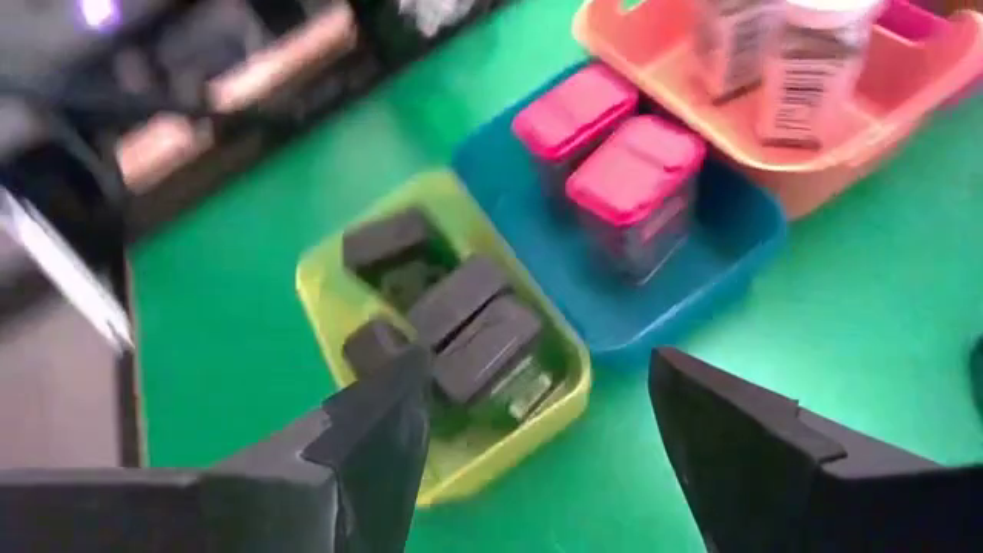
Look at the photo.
- Measure how far the blue tray at <722, 252> is from the gripper's fingertips.
- It's 26.1 centimetres.
- State the distance between the gripper fingertips and the yellow tray at <332, 292>.
- Close to 28.1 centimetres.
